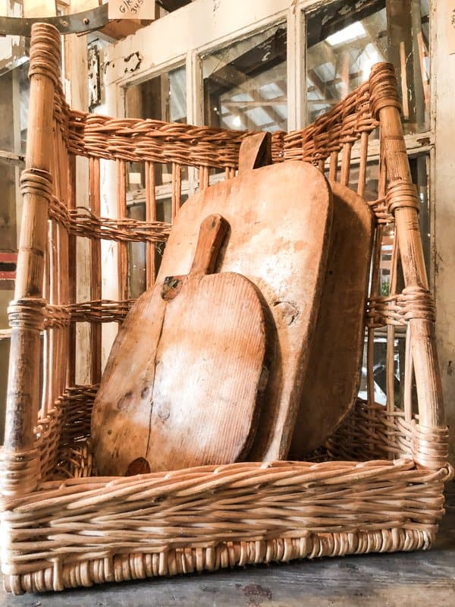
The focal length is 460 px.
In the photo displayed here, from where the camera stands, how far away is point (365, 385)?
3.19 ft

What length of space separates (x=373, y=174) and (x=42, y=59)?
63 cm

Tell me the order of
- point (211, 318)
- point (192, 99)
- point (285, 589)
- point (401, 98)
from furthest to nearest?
point (192, 99), point (401, 98), point (211, 318), point (285, 589)

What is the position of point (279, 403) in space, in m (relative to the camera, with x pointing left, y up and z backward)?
(-0.07, -0.13, -0.58)

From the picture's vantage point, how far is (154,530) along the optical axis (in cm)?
47

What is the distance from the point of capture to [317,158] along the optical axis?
85 cm

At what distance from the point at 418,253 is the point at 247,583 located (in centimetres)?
44

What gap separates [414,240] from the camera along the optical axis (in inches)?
23.4

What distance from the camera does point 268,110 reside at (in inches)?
42.3

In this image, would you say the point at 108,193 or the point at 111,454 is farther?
the point at 108,193

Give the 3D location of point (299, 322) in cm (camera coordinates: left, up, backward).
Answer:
(-9, -2, -60)

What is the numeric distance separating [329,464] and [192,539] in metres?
0.17

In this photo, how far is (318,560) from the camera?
0.52 meters

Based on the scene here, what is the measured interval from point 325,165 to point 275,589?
0.79 meters

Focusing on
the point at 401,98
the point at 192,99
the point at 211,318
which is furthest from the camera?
the point at 192,99

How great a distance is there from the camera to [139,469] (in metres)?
0.62

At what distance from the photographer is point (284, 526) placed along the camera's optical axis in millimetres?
500

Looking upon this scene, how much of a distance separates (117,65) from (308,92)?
21.6 inches

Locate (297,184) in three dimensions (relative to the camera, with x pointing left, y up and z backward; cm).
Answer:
(-10, 18, -68)

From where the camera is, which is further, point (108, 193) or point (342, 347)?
point (108, 193)

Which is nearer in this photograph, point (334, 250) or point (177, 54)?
point (334, 250)

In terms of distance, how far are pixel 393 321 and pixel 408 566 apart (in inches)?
11.7

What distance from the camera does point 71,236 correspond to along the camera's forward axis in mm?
807
